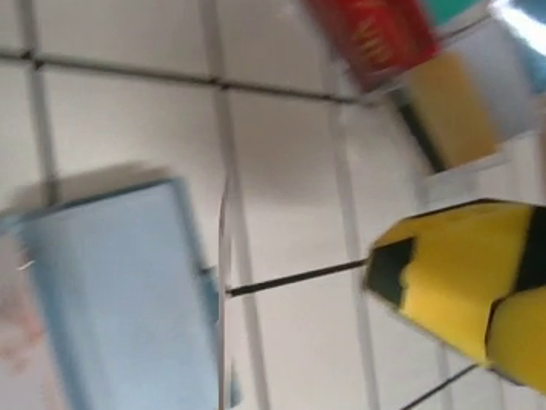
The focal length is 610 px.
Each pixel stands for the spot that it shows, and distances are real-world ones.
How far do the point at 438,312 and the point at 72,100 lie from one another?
153 mm

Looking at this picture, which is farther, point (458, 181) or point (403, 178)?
point (458, 181)

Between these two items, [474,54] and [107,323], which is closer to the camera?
[107,323]

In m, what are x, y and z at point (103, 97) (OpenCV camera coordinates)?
(-0.068, -0.043, 0.241)

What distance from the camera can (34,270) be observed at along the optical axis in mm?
193

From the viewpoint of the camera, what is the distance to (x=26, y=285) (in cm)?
18.9

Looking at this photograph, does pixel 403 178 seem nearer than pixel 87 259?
No

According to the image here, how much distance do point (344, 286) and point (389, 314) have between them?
53mm

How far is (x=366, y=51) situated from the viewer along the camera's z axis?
378mm

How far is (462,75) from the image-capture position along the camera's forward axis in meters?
0.40

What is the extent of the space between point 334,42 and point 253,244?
14.5 cm

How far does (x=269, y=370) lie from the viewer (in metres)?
0.29

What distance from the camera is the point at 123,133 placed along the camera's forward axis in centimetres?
24.6

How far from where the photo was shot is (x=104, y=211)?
21.8 centimetres

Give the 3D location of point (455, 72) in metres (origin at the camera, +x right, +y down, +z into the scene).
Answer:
(0.112, -0.081, 0.397)

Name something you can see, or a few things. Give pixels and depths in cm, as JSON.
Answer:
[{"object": "card holder", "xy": [132, 305], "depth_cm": 22.1}, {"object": "red-and-white card", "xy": [366, 2], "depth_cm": 36.0}]

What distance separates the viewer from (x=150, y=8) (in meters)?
0.27

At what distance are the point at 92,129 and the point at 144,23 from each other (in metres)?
0.06
